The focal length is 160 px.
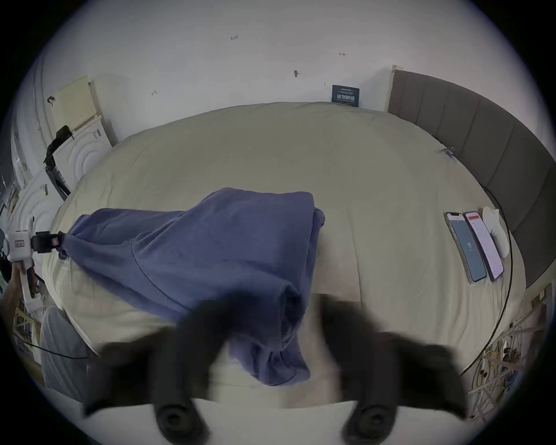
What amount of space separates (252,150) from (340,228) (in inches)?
10.21

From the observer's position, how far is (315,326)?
0.520 ft

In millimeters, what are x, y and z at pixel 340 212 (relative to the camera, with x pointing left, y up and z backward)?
(-88, 15, -220)

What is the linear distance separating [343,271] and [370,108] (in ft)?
3.676

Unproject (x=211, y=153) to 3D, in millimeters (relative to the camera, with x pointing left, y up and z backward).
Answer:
(161, 168, -356)

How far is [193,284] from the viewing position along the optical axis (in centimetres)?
17.4

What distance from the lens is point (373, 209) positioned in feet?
0.720

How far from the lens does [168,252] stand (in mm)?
199

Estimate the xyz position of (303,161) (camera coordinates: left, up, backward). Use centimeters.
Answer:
(-4.9, 11.9, -30.2)

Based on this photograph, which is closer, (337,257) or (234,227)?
(337,257)

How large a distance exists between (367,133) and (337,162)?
9.01 inches

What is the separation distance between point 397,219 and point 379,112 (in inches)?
30.96

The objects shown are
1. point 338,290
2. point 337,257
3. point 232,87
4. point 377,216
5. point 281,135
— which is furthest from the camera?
point 232,87

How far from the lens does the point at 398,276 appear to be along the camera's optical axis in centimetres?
15.7

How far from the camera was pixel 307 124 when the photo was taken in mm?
442

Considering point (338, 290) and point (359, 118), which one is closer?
point (338, 290)

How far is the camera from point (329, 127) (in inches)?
16.75

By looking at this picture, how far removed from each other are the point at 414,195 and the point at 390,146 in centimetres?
19.6

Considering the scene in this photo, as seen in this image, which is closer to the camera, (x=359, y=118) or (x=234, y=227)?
(x=234, y=227)

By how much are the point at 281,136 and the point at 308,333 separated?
0.414 meters

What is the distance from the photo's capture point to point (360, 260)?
176 millimetres

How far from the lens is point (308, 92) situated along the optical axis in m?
0.768

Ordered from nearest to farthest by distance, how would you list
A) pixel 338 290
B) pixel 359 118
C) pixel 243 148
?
pixel 338 290 < pixel 243 148 < pixel 359 118
